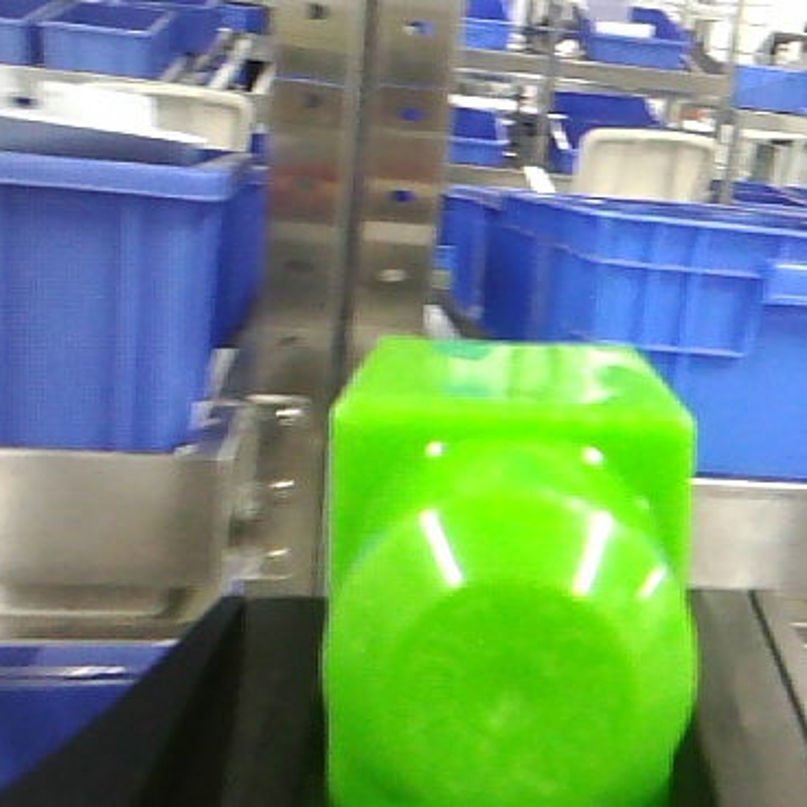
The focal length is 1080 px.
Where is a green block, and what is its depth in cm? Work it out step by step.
Location: (507, 538)
Opposite edges: (323, 633), (694, 633)
Size in the image = 694 - 323 = 371 px
True size ≈ 3.0 cm
Depth = focal length * true size / size in the image = 1080 * 3.0 / 371 = 8.7 cm
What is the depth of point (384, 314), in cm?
69.0
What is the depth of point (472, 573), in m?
0.079
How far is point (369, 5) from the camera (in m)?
0.608
